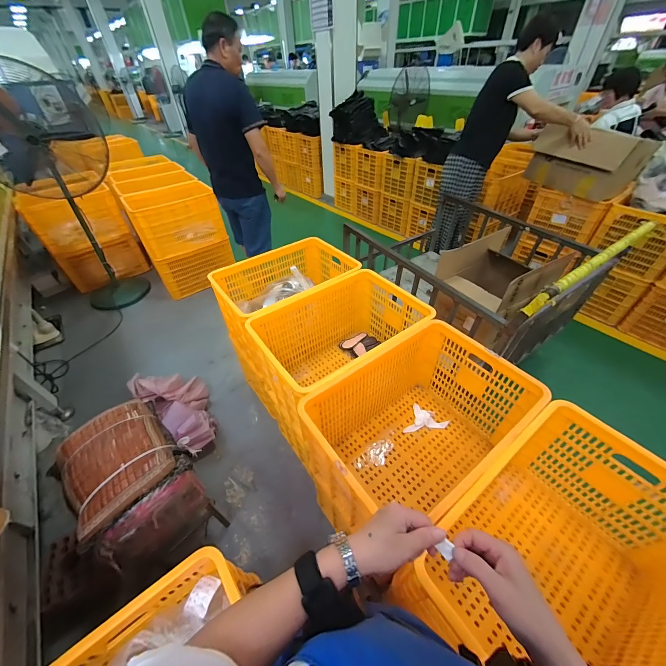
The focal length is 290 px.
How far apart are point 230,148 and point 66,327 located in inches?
72.72

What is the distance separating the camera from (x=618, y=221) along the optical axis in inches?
72.09

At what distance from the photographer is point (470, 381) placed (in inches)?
40.71

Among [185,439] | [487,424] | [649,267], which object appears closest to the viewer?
[185,439]

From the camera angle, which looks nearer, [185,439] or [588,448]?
[588,448]

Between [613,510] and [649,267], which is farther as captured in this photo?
[649,267]

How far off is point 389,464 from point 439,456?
185 millimetres

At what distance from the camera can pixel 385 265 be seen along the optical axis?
7.015ft

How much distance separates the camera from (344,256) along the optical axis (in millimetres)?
1391

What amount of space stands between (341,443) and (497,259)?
1.318 meters

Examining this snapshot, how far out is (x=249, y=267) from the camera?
4.728ft

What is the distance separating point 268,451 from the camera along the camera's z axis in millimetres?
1470

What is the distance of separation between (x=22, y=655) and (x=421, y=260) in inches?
102.92

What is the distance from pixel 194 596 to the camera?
2.069 ft

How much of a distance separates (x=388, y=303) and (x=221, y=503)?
3.780ft

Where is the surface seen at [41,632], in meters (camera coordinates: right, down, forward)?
(-0.865, 0.889, 0.858)

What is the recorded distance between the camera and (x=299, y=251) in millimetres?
1557

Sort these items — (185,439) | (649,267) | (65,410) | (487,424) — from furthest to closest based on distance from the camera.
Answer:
(649,267)
(65,410)
(487,424)
(185,439)

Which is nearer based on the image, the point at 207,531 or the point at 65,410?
the point at 207,531

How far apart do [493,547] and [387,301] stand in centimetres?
101.8

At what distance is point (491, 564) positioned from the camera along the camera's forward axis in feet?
1.045

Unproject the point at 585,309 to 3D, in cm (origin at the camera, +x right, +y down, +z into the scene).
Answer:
(192.2, -17.7, 219.7)

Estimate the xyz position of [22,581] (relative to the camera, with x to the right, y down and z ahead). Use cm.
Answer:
(-97.6, 78.3, 91.0)
